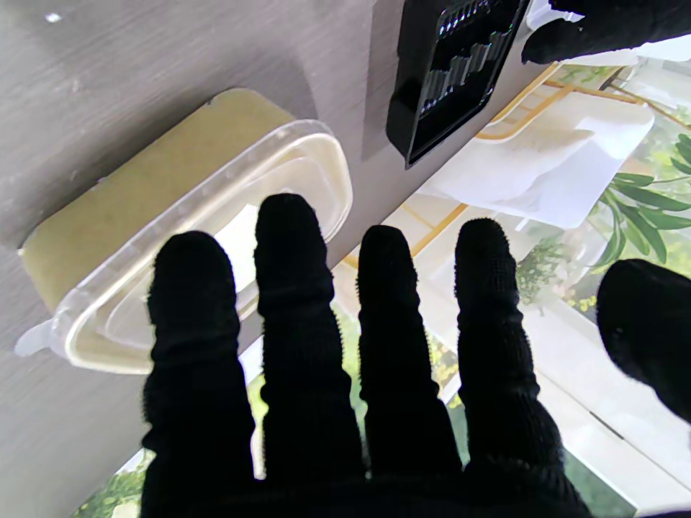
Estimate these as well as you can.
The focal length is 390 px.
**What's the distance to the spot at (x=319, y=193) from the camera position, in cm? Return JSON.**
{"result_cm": 25.2}

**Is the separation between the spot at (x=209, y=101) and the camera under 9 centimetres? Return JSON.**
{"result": false}

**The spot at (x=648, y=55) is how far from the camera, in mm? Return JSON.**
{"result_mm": 640}

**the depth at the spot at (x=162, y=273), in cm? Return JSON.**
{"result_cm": 9.4}

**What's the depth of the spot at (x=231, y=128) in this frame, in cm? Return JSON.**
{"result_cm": 21.0}

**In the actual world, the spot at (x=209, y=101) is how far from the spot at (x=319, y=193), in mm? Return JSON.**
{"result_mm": 79}

